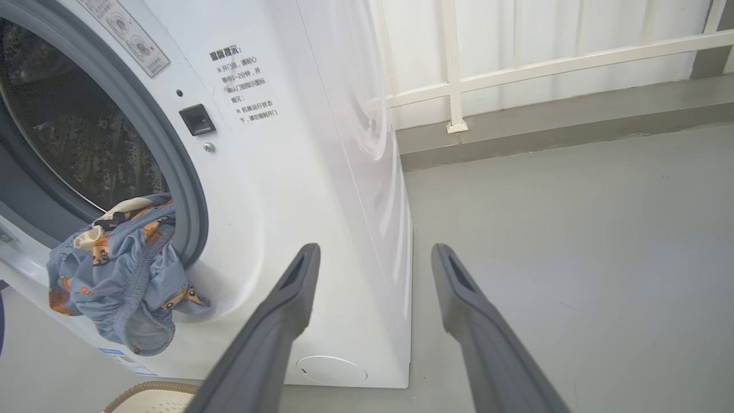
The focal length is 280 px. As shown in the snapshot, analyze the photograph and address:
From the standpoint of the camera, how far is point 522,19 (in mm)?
793

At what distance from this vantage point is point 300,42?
0.184 m

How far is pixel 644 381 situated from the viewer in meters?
0.364

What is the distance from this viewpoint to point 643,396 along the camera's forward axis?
351 millimetres

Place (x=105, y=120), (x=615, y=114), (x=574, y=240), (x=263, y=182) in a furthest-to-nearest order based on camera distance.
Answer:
1. (x=615, y=114)
2. (x=574, y=240)
3. (x=105, y=120)
4. (x=263, y=182)

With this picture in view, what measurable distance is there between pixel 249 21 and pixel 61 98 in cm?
47.7

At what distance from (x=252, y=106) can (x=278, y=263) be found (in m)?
0.152

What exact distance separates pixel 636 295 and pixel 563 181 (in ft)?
1.214

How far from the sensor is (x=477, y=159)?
0.931 m

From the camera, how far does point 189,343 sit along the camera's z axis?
0.413 m

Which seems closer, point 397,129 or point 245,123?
point 245,123

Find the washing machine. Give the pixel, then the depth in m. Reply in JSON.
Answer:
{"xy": [321, 143], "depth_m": 0.203}

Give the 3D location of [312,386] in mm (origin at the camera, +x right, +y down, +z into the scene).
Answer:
(-93, 300, 469)

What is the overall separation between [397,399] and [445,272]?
432 millimetres

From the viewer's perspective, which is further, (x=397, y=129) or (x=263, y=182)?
(x=397, y=129)

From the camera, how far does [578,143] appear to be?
2.844 feet

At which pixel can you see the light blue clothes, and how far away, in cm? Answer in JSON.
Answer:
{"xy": [120, 275], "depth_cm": 27.8}

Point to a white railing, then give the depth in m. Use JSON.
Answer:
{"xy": [547, 67], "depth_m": 0.823}

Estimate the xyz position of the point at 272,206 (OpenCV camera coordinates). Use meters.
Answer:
(-0.079, -0.002, 0.232)

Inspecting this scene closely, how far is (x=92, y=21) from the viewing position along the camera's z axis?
0.180 m
